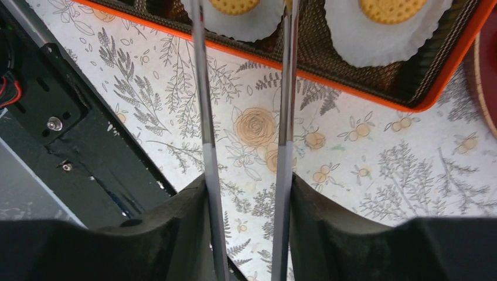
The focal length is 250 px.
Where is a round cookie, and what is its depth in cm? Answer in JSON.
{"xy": [392, 16], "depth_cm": 18.7}
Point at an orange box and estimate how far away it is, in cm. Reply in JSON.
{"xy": [456, 57], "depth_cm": 15.5}
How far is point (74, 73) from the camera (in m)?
0.247
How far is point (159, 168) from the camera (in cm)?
27.1
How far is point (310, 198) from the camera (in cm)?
9.7
